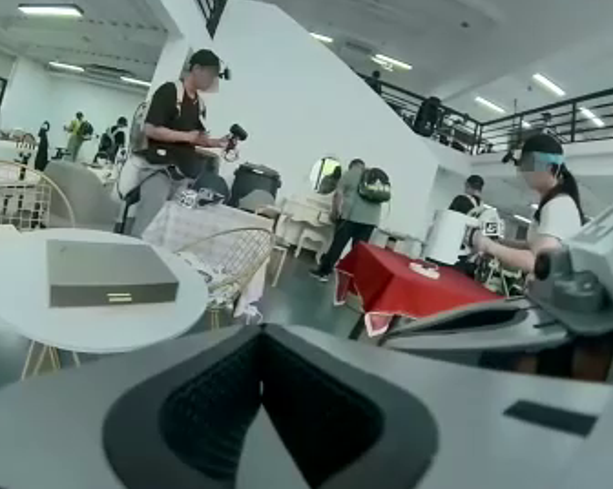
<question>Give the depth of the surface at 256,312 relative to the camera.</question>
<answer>194cm</answer>
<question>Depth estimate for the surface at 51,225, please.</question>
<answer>99cm</answer>
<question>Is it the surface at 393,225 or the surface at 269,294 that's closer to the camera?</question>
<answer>the surface at 269,294</answer>
